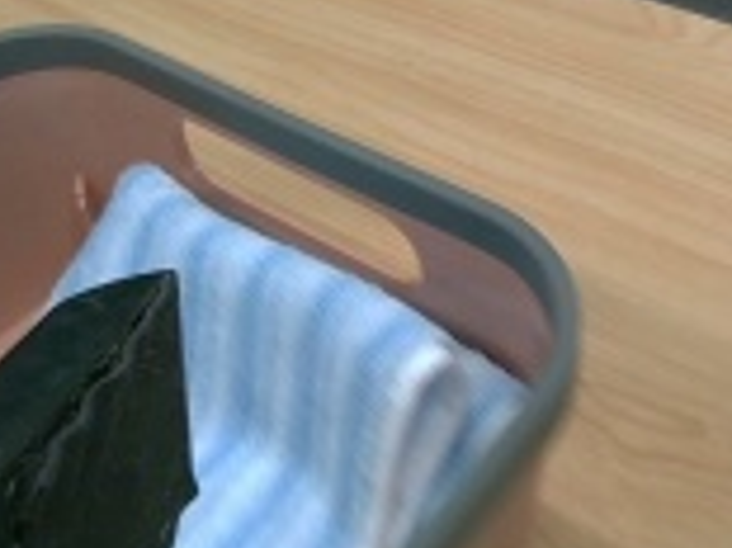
Which is closer: the point at (639, 295), the towel seen at (323, 389)?

towel seen at (323, 389)

From the camera's point of view, is the point at (219, 106) or the point at (120, 148) farther away?

point at (120, 148)

Depth comparison between the point at (384, 465) and the point at (129, 200): which is farther?

point at (129, 200)

Can you measure the towel seen at (323, 389) to the point at (531, 536)? Use centimeters. Digits only.

7.5

Work out how far the point at (290, 455) is from the camera's viewpoint. Use centimeters. Digits only.

23.0

